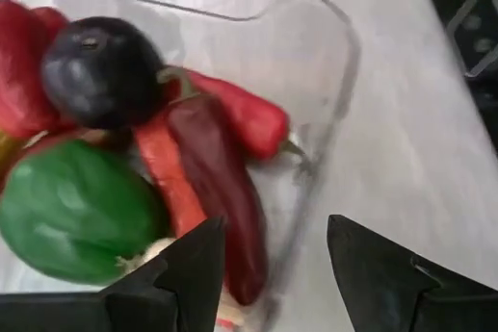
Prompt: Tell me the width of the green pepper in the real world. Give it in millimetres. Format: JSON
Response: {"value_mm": 69}

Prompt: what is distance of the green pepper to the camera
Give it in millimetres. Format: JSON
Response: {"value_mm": 146}

